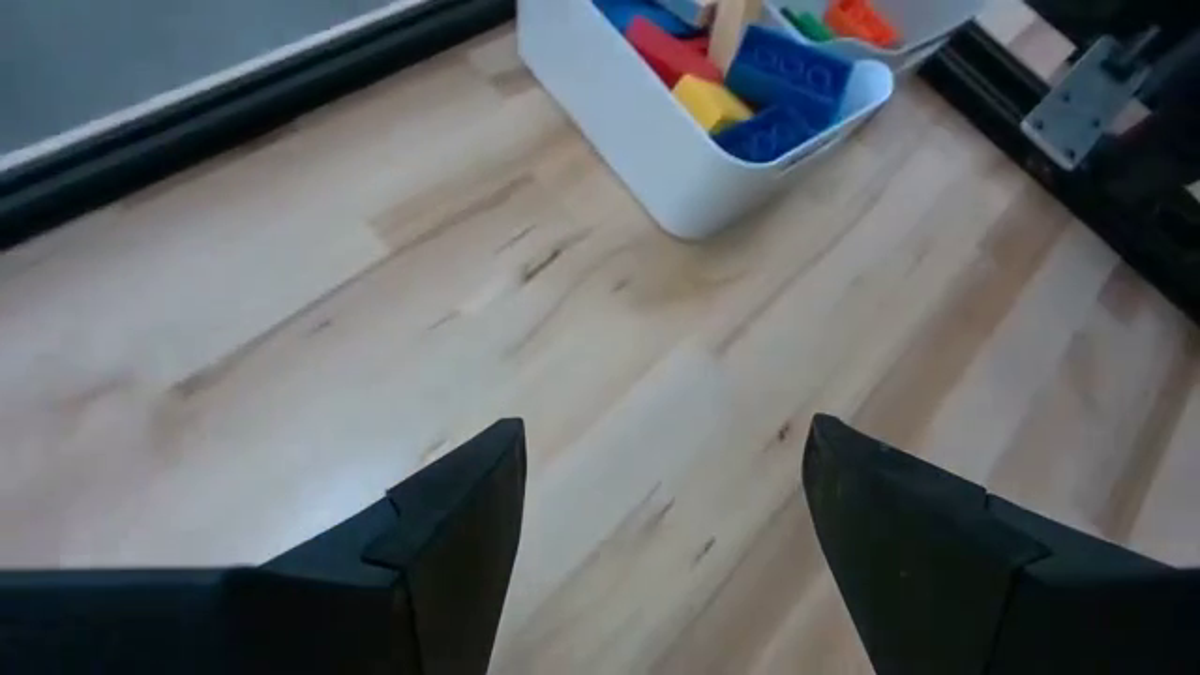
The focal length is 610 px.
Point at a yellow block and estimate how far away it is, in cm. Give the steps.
Position in the image: (715, 105)
Opposite edges: (685, 76), (731, 123)
Span in the image = √((731 - 685)² + (123 - 76)²) = 66 px
Physical span ≈ 3.3 cm
Depth = focal length × physical span / span in the image = 610 × 3.3 / 66 = 30.5 cm
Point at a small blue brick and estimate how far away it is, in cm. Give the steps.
Position in the image: (790, 74)
Opposite edges: (736, 56), (842, 98)
Span in the image = √((842 - 736)² + (98 - 56)²) = 114 px
Physical span ≈ 6.3 cm
Depth = focal length × physical span / span in the image = 610 × 6.3 / 114 = 33.7 cm
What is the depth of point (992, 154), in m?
0.46
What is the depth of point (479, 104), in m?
0.36
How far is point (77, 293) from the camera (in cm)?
26.2
